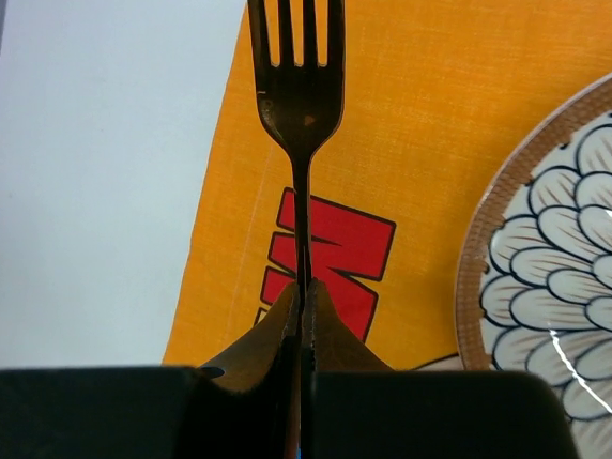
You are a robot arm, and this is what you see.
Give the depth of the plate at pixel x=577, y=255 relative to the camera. 0.188 m
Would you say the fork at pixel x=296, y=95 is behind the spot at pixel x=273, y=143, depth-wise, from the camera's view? no
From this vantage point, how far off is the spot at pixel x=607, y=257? 0.182 m
